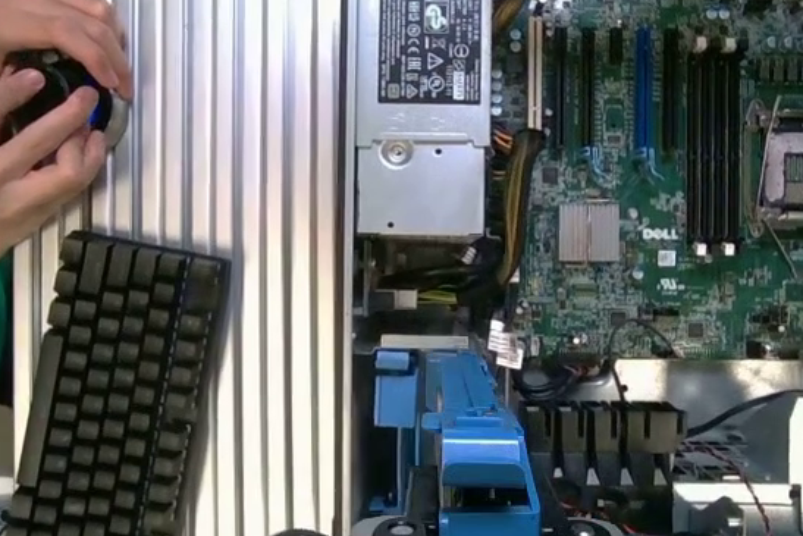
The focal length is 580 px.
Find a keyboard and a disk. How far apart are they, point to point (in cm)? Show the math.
Keyboard: at (103, 416), depth ≈ 42.0 cm
Disk: at (486, 519), depth ≈ 10.4 cm
Difference in the image plane ≈ 26.0 cm
Depth difference = 42.0 − 10.4 = 31.6 cm
Distance = √(difference in the image plane² + depth difference²) = √(26.0² + 31.6²) = 40.9 cm
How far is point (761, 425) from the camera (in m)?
0.37
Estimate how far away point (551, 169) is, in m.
0.42
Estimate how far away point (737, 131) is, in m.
0.42
